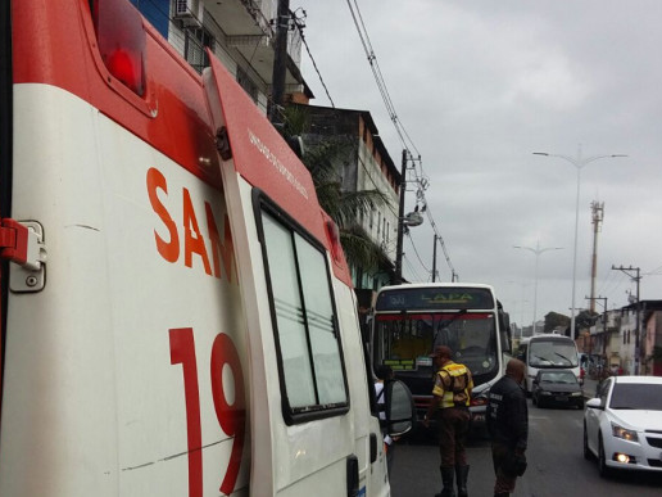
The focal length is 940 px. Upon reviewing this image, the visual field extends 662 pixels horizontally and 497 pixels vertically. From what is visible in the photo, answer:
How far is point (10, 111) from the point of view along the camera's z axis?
1.86m

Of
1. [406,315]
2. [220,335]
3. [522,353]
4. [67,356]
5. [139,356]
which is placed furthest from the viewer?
[522,353]

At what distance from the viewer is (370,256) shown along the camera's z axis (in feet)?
67.4

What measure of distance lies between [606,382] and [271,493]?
13485mm

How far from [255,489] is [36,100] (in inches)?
52.8

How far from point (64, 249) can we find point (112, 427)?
14.8 inches

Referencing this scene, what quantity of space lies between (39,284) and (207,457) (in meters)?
0.90

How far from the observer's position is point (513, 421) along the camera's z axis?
362 inches

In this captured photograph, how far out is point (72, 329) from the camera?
180 cm

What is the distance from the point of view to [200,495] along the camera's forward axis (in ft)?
7.91

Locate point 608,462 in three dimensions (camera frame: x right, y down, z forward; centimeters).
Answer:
(385, 298, 1339)

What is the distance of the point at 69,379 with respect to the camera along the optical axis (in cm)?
177

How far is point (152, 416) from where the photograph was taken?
213 cm

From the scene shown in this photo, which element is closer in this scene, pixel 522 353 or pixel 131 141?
pixel 131 141

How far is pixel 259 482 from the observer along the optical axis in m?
2.69

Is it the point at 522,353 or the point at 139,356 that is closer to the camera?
the point at 139,356

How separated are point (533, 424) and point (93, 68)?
23928mm

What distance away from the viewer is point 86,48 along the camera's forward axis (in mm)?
2046

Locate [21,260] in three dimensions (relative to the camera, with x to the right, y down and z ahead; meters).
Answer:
(-0.58, 0.02, 1.74)

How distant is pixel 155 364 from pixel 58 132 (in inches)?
24.4

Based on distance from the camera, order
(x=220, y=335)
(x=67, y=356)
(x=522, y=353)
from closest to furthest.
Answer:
(x=67, y=356), (x=220, y=335), (x=522, y=353)

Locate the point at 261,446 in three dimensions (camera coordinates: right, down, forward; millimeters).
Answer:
(-202, 570, 2711)
